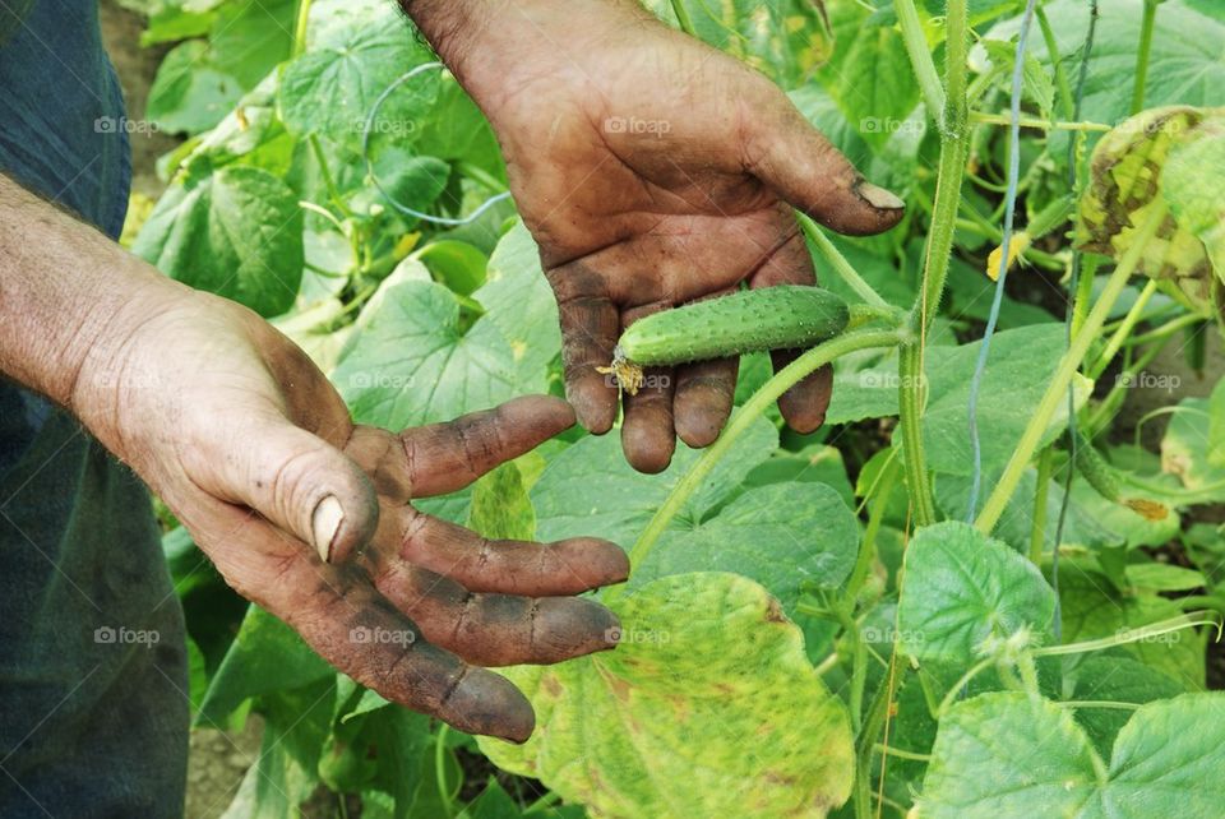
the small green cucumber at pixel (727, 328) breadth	0.020 m
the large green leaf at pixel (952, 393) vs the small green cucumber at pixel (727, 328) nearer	the small green cucumber
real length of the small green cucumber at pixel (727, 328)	0.088 m
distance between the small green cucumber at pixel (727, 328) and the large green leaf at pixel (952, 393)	0.191 m
